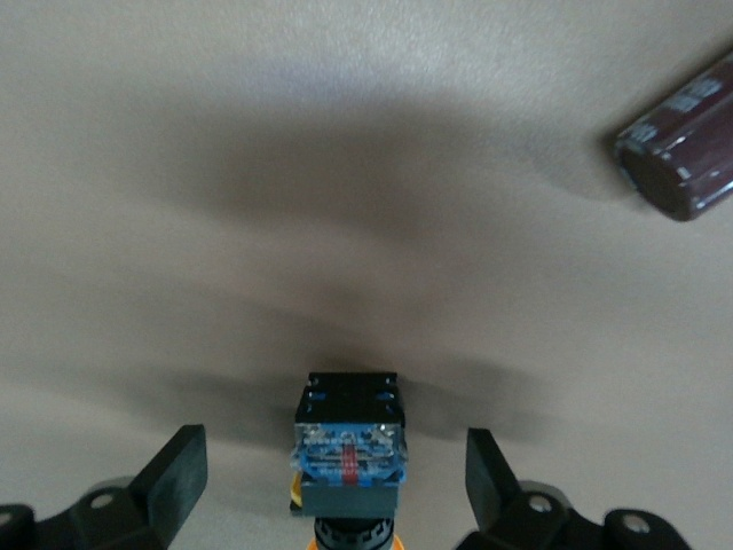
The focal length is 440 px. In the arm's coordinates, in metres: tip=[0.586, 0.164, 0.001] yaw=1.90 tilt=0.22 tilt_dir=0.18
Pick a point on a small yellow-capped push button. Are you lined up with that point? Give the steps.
Small yellow-capped push button: at (345, 441)
Where the gripper would land: (340, 438)
Gap right in the image ≈ 0.004 m
Gap up in the image ≈ 0.017 m
Image right, in the arm's axes = (cos(yaw), sin(yaw)) = (cos(1.90), sin(1.90)) = (-0.323, 0.946)
Image up, in the arm's axes = (-sin(yaw), cos(yaw)) = (-0.946, -0.323)
Move = gap right · image right + gap up · image up = 0.004 · (-0.323, 0.946) + 0.017 · (-0.946, -0.323) = (-0.017, -0.002) m
Target = tip + move = (0.586, 0.164) + (-0.017, -0.002) = (0.569, 0.162) m
Distance to move = √((-0.017)² + (-0.002)²) = 0.017 m
Lined up (within 0.02 m)? 0.017 < 0.02, so yes
